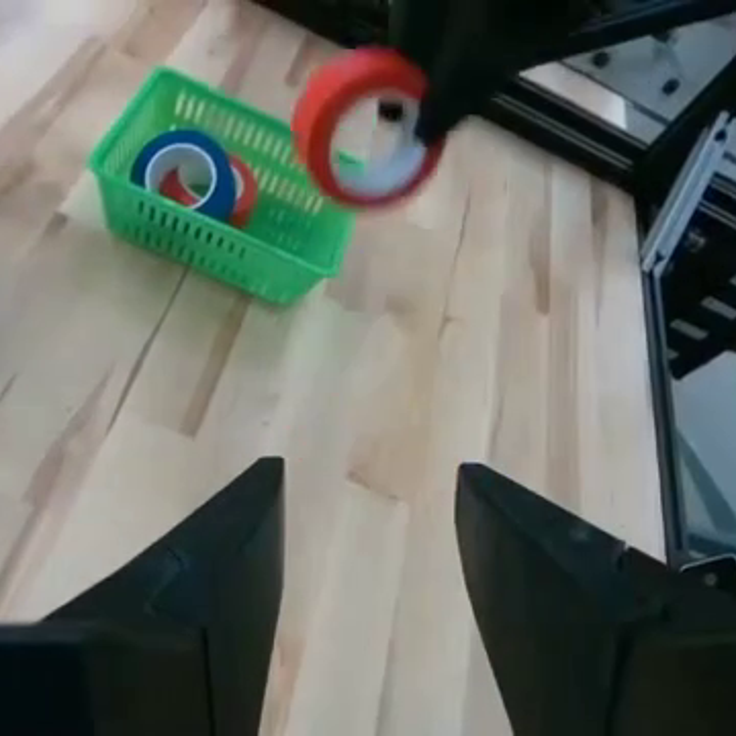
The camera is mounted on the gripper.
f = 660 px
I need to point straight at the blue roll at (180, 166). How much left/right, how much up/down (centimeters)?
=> Just 9.6 cm left and 3.5 cm up.
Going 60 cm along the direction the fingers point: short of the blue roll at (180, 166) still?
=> no
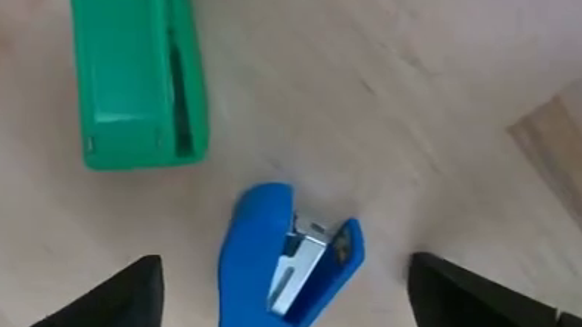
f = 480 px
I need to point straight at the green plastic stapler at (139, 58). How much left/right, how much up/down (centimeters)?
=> Just 2.8 cm left and 5.0 cm up.
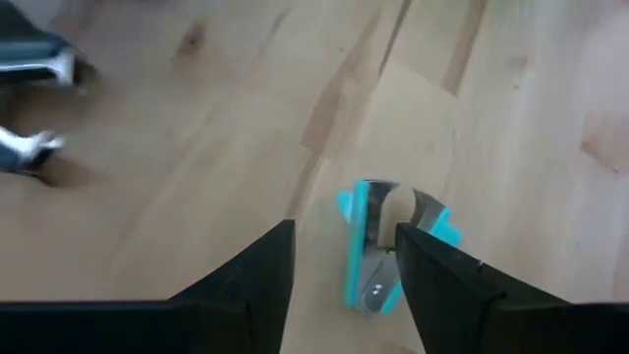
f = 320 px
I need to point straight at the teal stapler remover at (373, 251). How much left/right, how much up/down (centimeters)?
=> Just 1.5 cm right and 2.3 cm down.
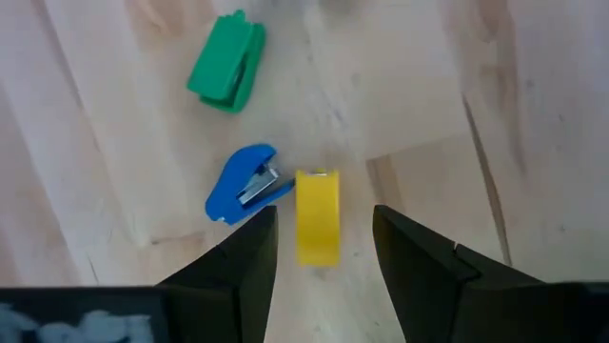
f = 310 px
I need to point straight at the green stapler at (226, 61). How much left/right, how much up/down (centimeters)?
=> Just 4.0 cm left and 5.3 cm up.
